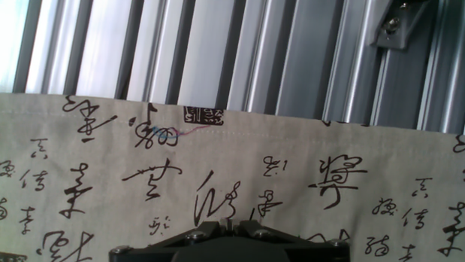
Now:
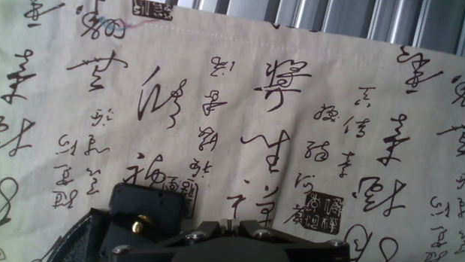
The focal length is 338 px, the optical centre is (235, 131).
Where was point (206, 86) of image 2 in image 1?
[259, 187]
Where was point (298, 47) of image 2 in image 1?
[351, 142]
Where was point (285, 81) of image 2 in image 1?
[339, 177]
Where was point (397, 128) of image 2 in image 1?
[456, 217]
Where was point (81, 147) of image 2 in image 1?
hidden
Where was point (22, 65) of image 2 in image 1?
[78, 179]
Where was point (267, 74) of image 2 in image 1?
[321, 170]
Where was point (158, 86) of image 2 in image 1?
[212, 190]
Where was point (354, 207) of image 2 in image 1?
out of view
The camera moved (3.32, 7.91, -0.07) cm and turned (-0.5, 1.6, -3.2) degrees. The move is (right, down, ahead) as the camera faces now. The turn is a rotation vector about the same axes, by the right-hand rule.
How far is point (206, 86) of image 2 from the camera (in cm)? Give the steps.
Match in image 1: (259, 187)
Lens distortion: small
With the camera's turn undone = (259, 187) rotated by (0.5, -1.6, 3.2) degrees = (246, 185)
Parallax in y = 185 - 86 = 99 px
Pixels from centre = 185 - 131 = 54 px
Depth = (focal length · move down - pixels from centre · move ahead) / parallax = (338 · 7.91 - 54 · (-0.07)) / 99 = (2673.58 - (-3.78)) / 99 = 2677.36 / 99 = 27.0 cm
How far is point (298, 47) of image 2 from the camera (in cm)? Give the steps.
Match in image 1: (351, 142)
Lens distortion: small
With the camera's turn undone = (351, 142) rotated by (0.5, -1.6, 3.2) degrees = (340, 145)
Parallax in y = 145 - 47 = 98 px
Pixels from centre = 145 - 131 = 14 px
Depth = (focal length · move down - pixels from centre · move ahead) / parallax = (338 · 7.91 - 14 · (-0.07)) / 98 = (2673.58 - (-0.98)) / 98 = 2674.56 / 98 = 27.3 cm
